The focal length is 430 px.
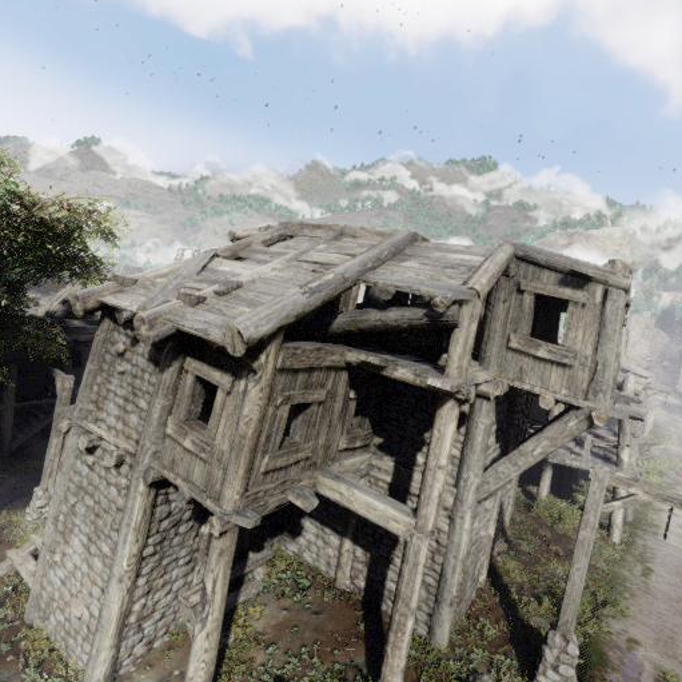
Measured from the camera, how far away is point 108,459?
9.15 meters

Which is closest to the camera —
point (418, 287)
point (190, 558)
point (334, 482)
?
point (418, 287)

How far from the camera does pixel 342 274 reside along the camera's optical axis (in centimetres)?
837

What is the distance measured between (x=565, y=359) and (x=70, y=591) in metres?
11.5

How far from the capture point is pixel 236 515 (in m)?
7.37

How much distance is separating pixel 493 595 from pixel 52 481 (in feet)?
43.7

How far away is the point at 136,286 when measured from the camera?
9586mm

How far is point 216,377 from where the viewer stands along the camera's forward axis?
7.74 meters

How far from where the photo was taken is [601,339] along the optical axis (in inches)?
342

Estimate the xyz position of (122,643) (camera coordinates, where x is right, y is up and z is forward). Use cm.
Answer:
(-431, -591, 879)

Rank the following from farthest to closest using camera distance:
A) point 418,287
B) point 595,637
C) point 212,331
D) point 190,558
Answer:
point 595,637, point 190,558, point 418,287, point 212,331

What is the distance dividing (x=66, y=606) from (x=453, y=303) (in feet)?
33.5

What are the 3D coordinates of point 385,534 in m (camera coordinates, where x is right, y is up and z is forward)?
(1.08, -4.73, 10.94)

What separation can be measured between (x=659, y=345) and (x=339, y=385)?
80.7 m

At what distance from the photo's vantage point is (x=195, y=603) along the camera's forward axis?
9.92 m

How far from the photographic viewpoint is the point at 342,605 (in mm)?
11033

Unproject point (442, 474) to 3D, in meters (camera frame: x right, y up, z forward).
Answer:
(1.87, -2.43, 8.12)

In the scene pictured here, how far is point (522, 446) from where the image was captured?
9.54 m

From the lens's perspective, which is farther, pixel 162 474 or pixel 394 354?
pixel 394 354

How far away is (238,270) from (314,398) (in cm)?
372

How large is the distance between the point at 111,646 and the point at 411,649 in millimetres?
6226

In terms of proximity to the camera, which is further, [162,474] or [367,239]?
[367,239]

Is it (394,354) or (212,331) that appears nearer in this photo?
(212,331)
